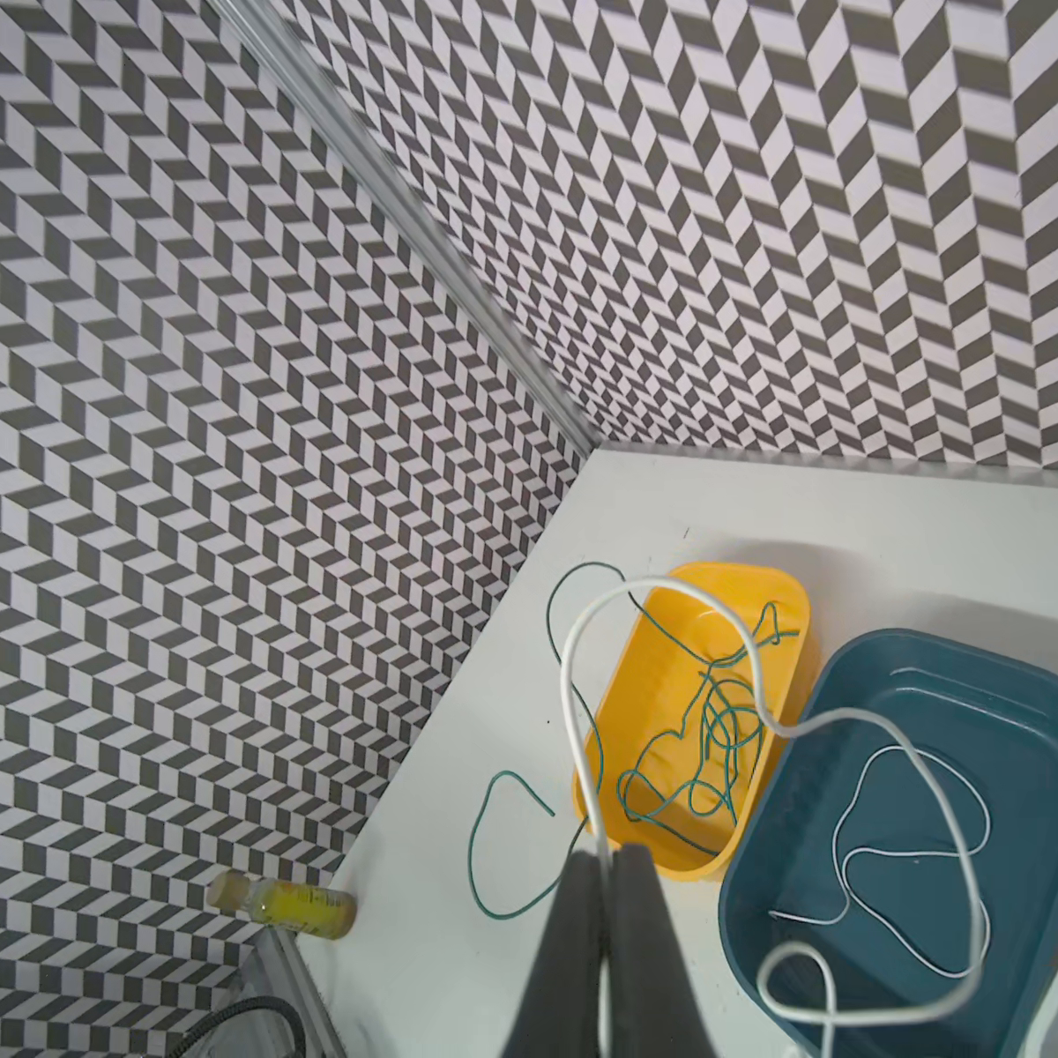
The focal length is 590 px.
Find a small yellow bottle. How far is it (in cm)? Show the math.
Position in the image: (292, 904)
Opposite edges: (208, 887), (354, 919)
Span in pixels = sqrt((354 - 208)^2 + (919 - 887)^2) = 149 px
Real span ≈ 15.9 cm
Distance from the camera = focal length * real span / span in pixels = 590 * 15.9 / 149 = 63.0 cm
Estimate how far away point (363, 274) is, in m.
0.688
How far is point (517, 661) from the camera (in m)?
0.751
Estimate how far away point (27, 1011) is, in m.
0.590
